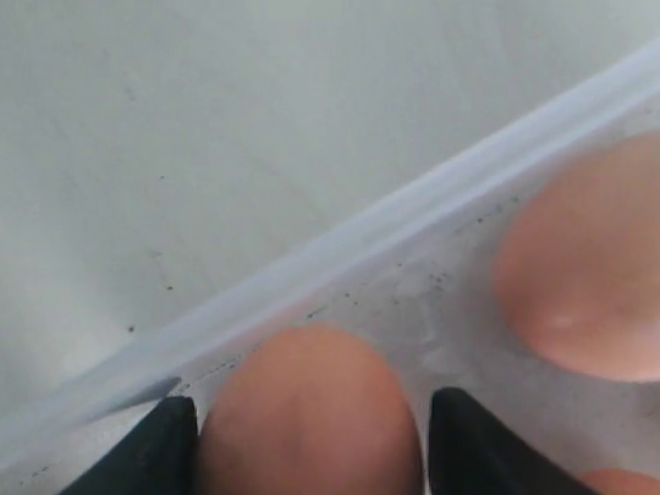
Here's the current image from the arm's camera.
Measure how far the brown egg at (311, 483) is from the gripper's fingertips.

Distance is 25mm.

